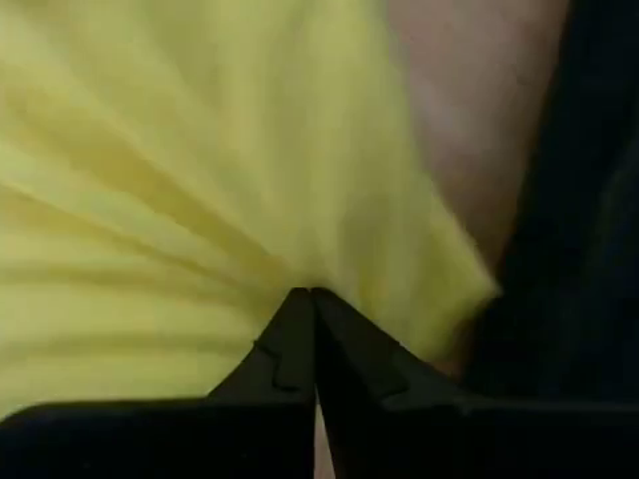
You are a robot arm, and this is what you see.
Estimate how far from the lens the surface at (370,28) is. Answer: 0.125 m
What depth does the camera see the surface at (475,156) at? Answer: 0.134 m
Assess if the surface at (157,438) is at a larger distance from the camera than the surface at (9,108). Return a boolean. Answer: false
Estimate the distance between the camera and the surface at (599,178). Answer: 0.132 m
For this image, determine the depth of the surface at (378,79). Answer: 0.125 m
